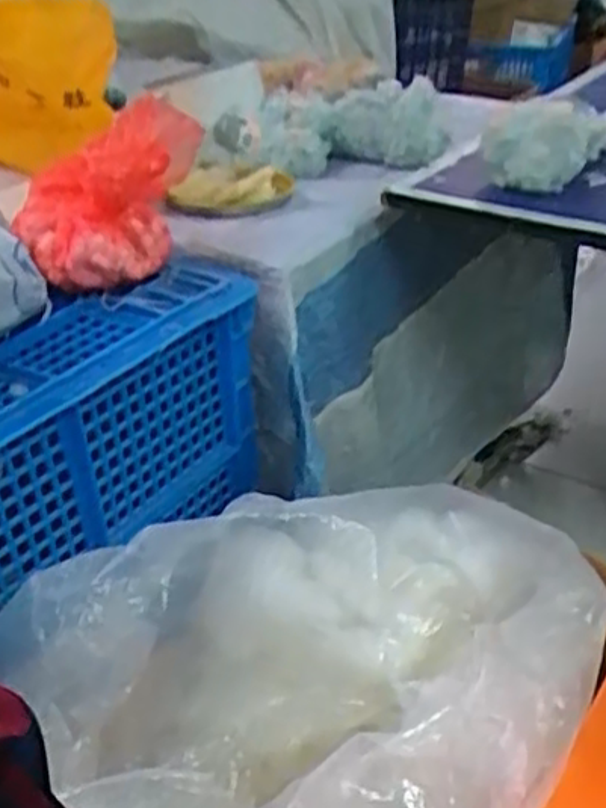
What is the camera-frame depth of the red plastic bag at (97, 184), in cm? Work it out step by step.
Opposite edges: (32, 260), (202, 129)
Actual span across the line of sight ≈ 17.7 cm
Span in the image = √((202 − 32)² + (260 − 129)²) = 215 px
Focal length ≈ 910 px
Depth = focal length × actual span / span in the image = 910 × 17.7 / 215 = 74.9 cm
